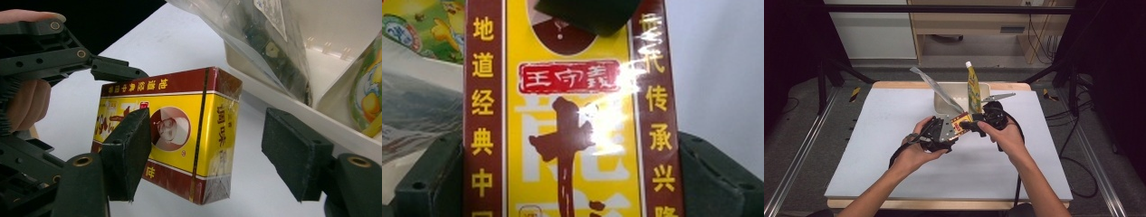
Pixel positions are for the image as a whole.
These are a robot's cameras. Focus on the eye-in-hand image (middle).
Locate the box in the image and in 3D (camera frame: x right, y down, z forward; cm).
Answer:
(569, 180), at (-0.1, 1.7, 7.7)

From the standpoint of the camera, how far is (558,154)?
0.255 ft

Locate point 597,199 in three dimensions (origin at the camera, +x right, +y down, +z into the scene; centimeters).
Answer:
(0.6, 2.1, 7.6)

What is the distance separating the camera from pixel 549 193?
75mm

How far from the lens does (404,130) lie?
0.613ft

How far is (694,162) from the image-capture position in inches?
3.04

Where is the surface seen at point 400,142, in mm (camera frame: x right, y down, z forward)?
(-117, 23, 208)

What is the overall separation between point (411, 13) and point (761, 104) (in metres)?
0.27

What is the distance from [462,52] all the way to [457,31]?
0.02m

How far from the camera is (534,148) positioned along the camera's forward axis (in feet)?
0.25

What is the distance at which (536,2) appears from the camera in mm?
81

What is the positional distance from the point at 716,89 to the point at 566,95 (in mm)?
199

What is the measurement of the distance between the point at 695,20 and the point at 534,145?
0.823 ft

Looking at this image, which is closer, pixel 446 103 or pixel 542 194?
pixel 542 194

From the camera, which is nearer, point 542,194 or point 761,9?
point 542,194

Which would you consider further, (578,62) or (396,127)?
(396,127)

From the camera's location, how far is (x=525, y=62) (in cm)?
8.2

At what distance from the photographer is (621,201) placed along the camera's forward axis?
3.02 inches
